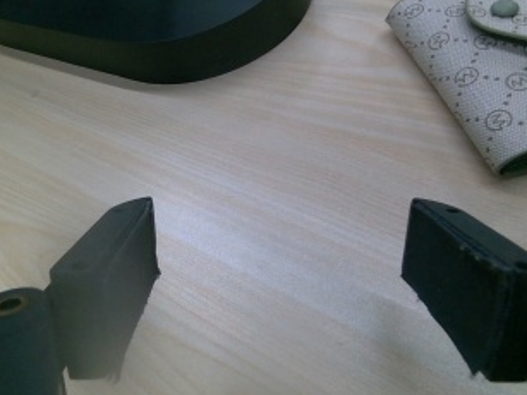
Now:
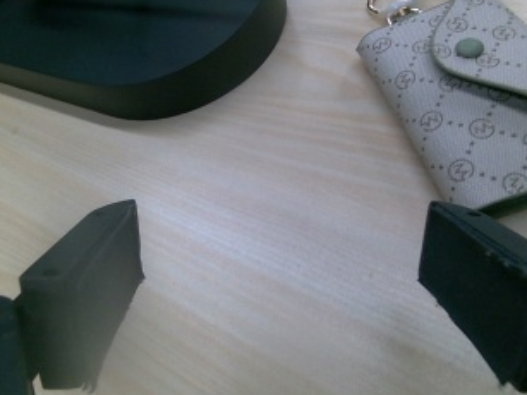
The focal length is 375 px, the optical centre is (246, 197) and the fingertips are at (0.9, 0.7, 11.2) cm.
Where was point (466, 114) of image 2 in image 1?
[503, 69]
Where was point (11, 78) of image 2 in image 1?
[32, 44]
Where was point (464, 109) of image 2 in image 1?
[500, 64]
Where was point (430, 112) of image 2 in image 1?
[464, 69]
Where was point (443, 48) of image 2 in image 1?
[478, 9]
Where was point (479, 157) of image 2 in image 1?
[517, 107]
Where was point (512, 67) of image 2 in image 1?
out of view
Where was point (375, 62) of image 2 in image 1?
[406, 28]
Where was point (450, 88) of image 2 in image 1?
[485, 46]
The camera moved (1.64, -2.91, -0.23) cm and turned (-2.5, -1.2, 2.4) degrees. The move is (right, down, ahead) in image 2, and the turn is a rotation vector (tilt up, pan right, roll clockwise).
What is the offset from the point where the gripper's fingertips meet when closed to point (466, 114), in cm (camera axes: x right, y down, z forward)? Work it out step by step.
Same point in image 1: (503, 69)
Lens distortion: small
With the camera's turn undone = (503, 69) rotated by (2.5, 1.2, -2.4) degrees = (513, 37)
Parallax in y = 37 − 114 = -77 px
Pixels from centre = 37 − 197 = -160 px
Depth = (focal length × move down − pixels from centre × move ahead) / parallax = (375 × (-2.91) − (-160) × (-0.23)) / (-77) = (-1091.25 − 36.8) / (-77) = -1128.05 / (-77) = 14.6 cm
Right of the camera = (x − centre x) × depth / focal length = (466 − 246) × 14.6 / 375 = 8.6 cm
Down from the camera = (y − centre y) × depth / focal length = (114 − 197) × 14.6 / 375 = -3.2 cm
Offset = (right, down, depth) − fingertips = (8.6, -3.2, 14.6) − (0.9, 0.7, 11.2) = (7.7, -3.9, 3.4) cm
Would the fingertips close on that exact spot? no
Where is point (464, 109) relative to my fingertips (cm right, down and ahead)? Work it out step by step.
Same point in image 1: (500, 64)
Lens distortion: small
With the camera's turn undone = (500, 64) rotated by (2.5, 1.2, -2.4) degrees = (510, 32)
Parallax in y = 32 − 109 = -77 px
Pixels from centre = 32 − 197 = -165 px
Depth = (focal length × move down − pixels from centre × move ahead) / parallax = (375 × (-2.91) − (-165) × (-0.23)) / (-77) = (-1091.25 − 37.95) / (-77) = -1129.2 / (-77) = 14.7 cm
Right of the camera = (x − centre x) × depth / focal length = (464 − 246) × 14.7 / 375 = 8.5 cm
Down from the camera = (y − centre y) × depth / focal length = (109 − 197) × 14.7 / 375 = -3.4 cm
Offset = (right, down, depth) − fingertips = (8.5, -3.4, 14.7) − (0.9, 0.7, 11.2) = (7.6, -4.1, 3.5) cm
Would the fingertips close on that exact spot? no
